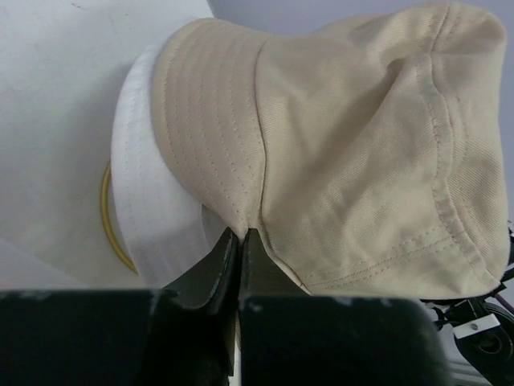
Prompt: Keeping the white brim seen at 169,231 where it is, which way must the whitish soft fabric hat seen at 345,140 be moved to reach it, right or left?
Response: left

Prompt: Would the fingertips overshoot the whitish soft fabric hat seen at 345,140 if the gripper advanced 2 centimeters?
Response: No

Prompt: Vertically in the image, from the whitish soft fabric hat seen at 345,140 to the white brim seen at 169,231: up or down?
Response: down

